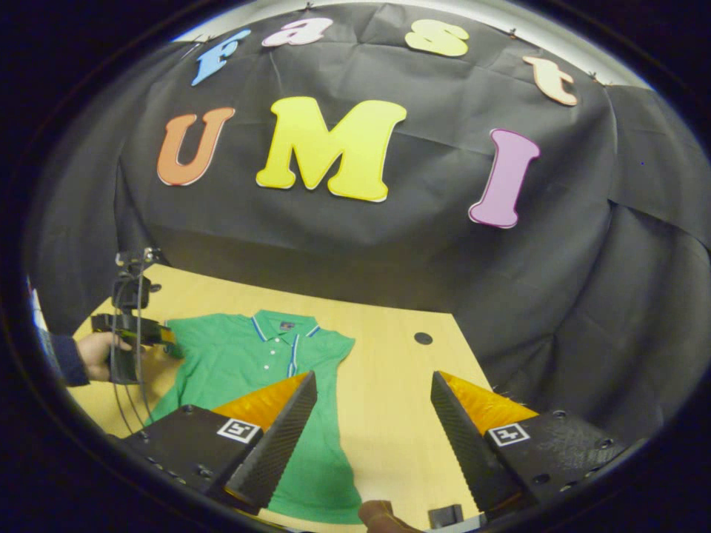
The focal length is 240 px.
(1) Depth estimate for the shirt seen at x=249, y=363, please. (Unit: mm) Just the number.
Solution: 422
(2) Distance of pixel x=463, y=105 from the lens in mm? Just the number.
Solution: 434
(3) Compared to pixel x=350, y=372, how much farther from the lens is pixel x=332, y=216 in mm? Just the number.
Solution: 122
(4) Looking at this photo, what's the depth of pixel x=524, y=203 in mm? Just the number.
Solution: 510
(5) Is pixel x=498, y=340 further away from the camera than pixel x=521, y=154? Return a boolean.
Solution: true
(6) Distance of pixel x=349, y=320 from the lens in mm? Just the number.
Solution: 643
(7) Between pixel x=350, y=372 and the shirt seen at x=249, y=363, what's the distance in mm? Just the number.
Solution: 218
